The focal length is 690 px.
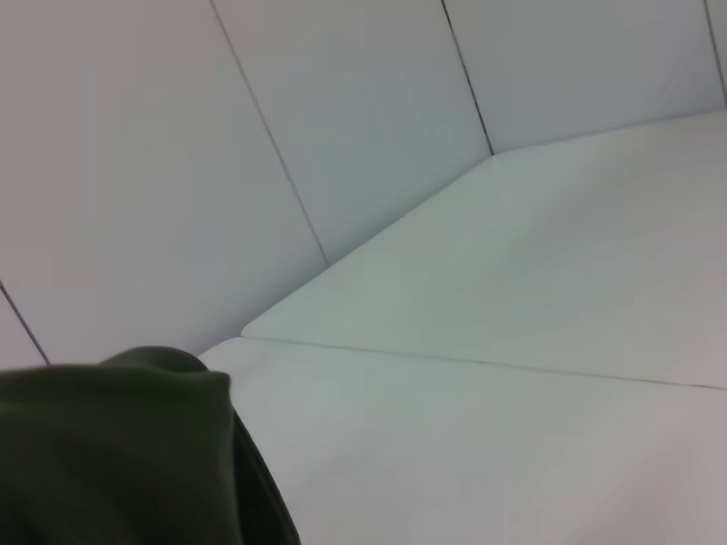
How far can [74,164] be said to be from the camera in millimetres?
798

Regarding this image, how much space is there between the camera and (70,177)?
797mm

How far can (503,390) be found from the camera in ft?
1.684

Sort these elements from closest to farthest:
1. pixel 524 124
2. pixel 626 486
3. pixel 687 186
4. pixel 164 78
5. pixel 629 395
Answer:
pixel 626 486 < pixel 629 395 < pixel 687 186 < pixel 164 78 < pixel 524 124

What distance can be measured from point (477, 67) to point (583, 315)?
67.8 cm

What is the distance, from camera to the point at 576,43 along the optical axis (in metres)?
1.010

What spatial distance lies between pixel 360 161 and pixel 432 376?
0.550 m

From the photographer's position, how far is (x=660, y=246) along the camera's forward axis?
2.073ft

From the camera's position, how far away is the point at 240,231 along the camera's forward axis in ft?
3.071

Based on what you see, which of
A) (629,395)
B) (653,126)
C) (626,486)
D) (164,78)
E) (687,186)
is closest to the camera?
(626,486)

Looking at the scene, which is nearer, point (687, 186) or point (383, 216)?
point (687, 186)

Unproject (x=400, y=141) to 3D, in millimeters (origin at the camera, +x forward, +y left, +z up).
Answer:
(1100, -49, 216)

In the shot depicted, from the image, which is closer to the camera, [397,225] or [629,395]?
[629,395]

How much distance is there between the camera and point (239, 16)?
91.5 cm

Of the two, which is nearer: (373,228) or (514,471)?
(514,471)

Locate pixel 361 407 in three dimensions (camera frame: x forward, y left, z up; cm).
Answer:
(57.7, 0.7, -11.0)

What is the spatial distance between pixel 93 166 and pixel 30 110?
87 millimetres

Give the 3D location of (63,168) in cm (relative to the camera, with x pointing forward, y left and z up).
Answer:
(79.1, 34.9, 12.3)

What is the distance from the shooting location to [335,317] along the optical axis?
80.3 centimetres

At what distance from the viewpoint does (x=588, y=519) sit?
365mm

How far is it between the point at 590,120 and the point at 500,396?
697 mm

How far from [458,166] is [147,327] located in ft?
1.943

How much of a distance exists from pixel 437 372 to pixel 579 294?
0.479 feet
